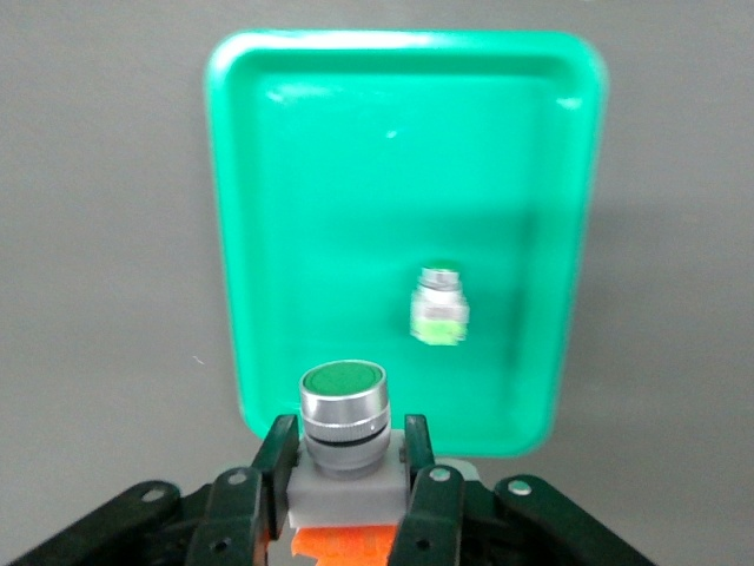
Q: Suppose the camera sits at the origin with axes x forward, y left, z up. Where, in centimeters, is the green button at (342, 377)?
A: (13.8, 1.2, -2.7)
